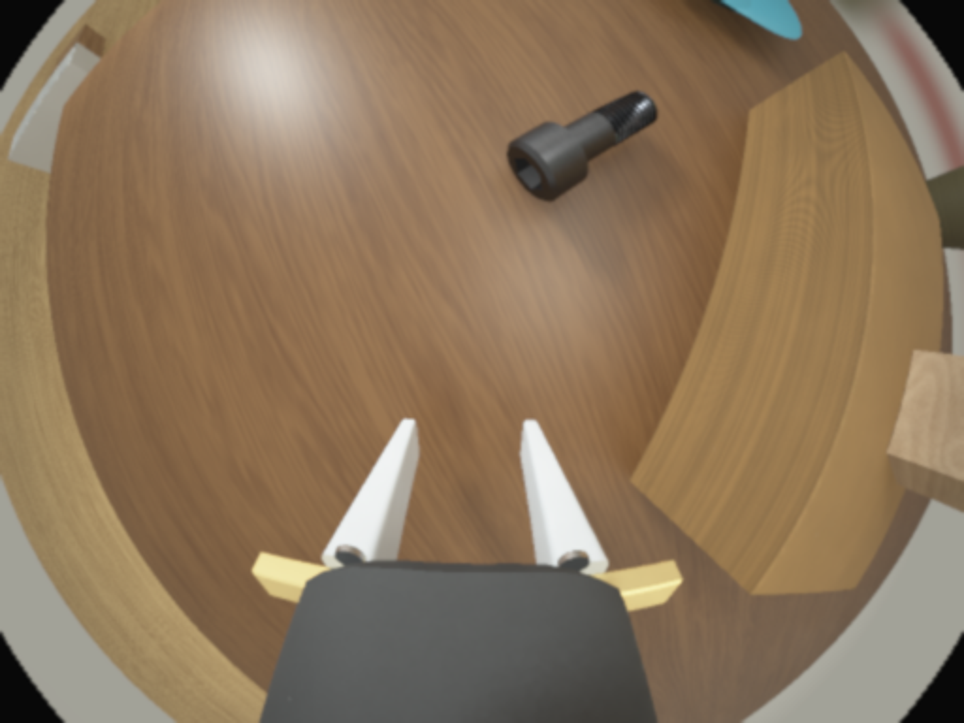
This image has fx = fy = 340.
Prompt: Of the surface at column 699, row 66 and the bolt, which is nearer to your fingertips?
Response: The bolt.

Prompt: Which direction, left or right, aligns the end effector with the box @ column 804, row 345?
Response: Right.

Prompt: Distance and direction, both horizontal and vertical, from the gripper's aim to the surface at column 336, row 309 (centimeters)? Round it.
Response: 5 cm to the left and 4 cm up.

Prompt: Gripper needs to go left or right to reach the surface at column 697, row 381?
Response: Right.

